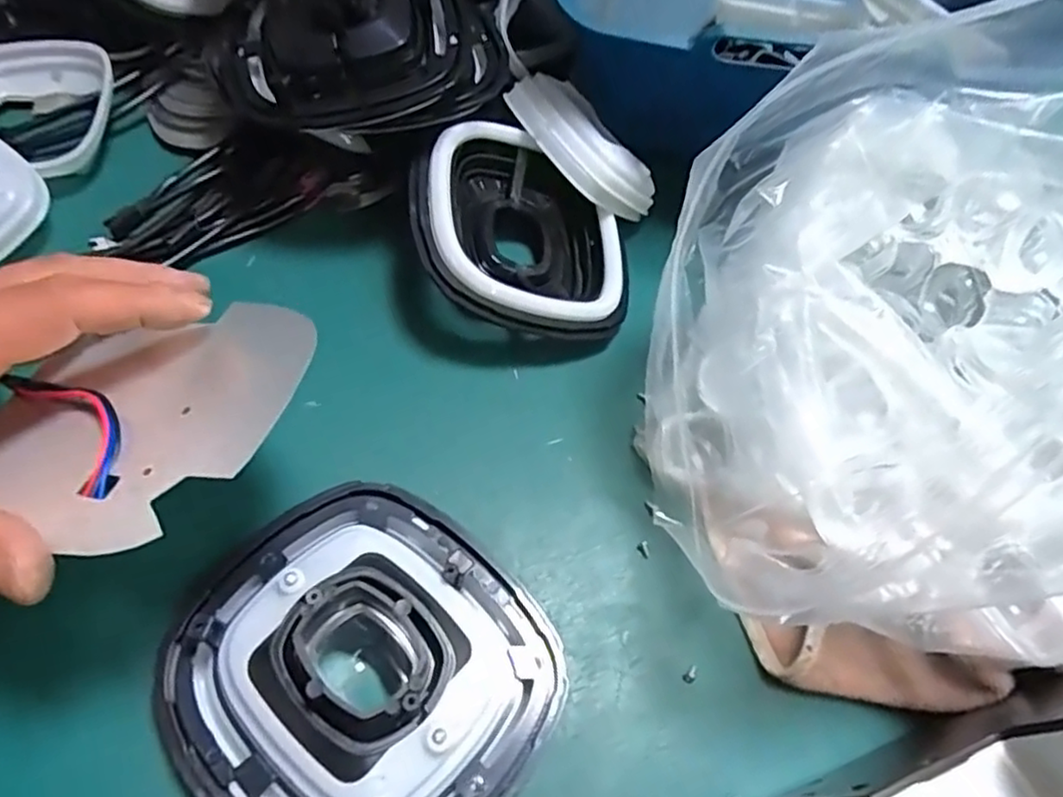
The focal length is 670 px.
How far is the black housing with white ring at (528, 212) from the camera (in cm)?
38.1
